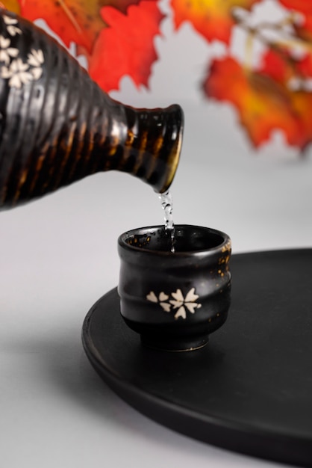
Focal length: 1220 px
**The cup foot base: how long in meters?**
0.029 metres

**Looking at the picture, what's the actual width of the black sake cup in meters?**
0.049 metres

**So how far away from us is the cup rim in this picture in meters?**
0.520 metres

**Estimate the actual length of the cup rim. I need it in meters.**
0.049 metres

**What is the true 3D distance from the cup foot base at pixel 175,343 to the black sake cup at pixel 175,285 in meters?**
0.028 metres

